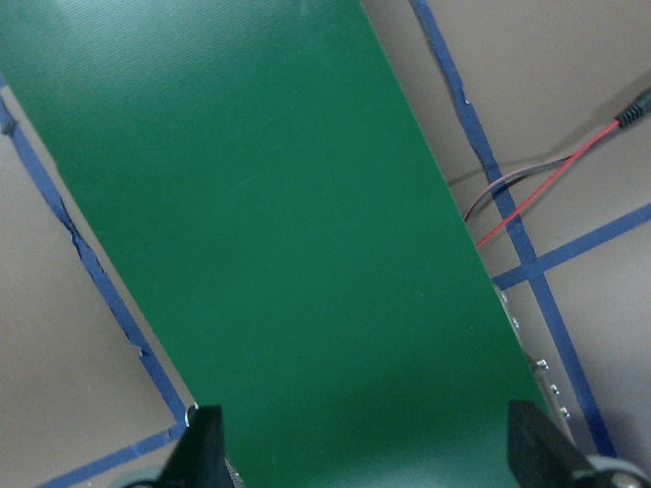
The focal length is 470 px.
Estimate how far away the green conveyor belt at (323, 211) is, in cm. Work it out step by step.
Physical size ~ 14.6 cm
Opposite edges: (136, 300), (432, 160)
Size in pixels = sqrt((432 - 136)**2 + (300 - 160)**2) = 327 px
Depth = focal length * physical size / size in pixels = 470 * 14.6 / 327 = 21.0 cm
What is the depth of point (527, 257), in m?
0.285
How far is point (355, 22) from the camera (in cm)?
19.5
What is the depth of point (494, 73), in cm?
26.5
